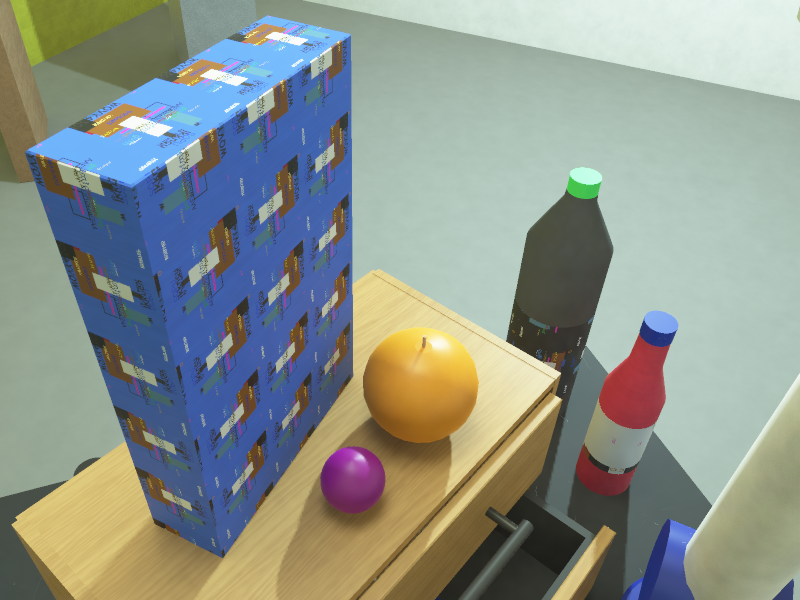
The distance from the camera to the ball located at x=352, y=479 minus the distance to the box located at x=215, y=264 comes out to 11.5 cm.
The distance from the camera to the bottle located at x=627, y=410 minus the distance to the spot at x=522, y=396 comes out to 12.2 cm.
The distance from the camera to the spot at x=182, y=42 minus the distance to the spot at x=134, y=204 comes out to 276.2 cm.
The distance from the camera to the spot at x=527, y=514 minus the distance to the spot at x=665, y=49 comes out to -281.4 cm.
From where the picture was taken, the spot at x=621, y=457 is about 72.7 cm away.
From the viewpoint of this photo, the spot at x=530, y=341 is 77.0 cm away.
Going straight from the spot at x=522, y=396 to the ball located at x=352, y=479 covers 17.2 cm.
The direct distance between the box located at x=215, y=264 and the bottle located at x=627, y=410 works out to 47.8 cm.
